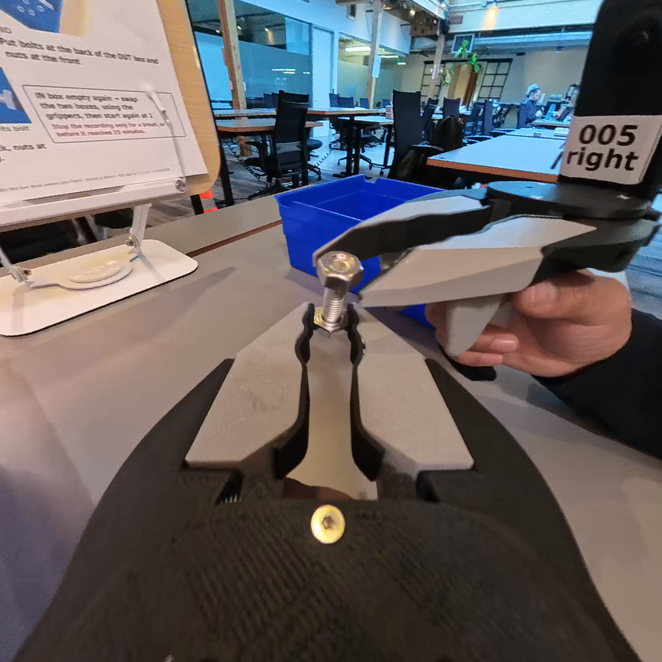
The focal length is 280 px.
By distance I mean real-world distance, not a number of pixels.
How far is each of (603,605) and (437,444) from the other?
0.03 metres

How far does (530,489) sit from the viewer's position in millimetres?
59

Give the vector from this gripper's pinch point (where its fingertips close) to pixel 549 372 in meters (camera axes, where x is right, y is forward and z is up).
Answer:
(0.151, 0.038, -0.043)

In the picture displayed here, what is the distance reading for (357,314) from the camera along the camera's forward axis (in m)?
0.12

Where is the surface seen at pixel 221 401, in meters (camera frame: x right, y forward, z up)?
(-0.031, 0.079, -0.020)

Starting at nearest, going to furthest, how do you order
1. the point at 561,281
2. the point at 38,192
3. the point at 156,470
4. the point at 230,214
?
1. the point at 156,470
2. the point at 561,281
3. the point at 38,192
4. the point at 230,214

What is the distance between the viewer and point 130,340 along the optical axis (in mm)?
294

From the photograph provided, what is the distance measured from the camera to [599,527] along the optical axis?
176 millimetres

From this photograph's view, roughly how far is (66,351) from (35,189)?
14.9cm

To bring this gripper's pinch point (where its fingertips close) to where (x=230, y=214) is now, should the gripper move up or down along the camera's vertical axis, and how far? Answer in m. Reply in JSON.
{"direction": "up", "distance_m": 0.244}

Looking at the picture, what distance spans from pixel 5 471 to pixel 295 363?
248 mm

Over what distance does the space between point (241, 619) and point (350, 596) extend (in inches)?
0.62

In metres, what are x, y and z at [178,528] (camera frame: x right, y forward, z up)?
(-0.027, 0.049, -0.035)

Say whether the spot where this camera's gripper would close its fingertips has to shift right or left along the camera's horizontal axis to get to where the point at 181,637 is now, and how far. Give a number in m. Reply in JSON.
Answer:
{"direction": "left", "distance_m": 0.020}

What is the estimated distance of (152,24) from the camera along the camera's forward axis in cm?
27.8

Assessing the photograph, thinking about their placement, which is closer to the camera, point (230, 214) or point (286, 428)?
point (286, 428)

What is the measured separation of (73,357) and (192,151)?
26.5 cm

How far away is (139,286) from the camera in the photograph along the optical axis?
0.37 m

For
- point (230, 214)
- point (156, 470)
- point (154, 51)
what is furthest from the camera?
point (230, 214)

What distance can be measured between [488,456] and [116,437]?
0.25 meters

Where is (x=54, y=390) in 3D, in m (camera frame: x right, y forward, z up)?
(-0.241, 0.243, -0.052)

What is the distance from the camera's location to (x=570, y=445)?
0.713ft

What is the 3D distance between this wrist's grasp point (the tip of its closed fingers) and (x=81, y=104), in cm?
31.7

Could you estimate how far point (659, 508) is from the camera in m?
0.18

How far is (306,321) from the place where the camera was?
11.9 cm

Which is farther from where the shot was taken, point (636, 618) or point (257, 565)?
point (636, 618)

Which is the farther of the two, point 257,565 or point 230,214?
point 230,214
